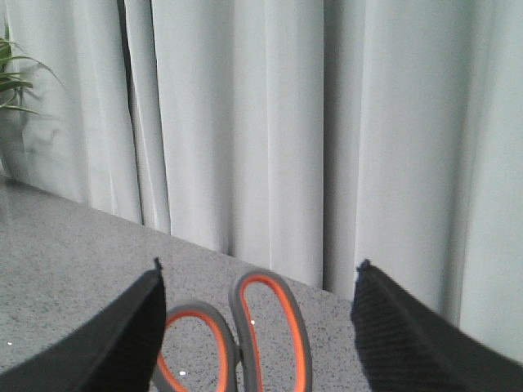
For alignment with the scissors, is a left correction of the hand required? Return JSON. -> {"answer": true}
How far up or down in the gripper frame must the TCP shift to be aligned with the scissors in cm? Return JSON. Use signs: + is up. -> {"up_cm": -7.0}
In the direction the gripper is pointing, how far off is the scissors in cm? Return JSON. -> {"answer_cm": 5.4}
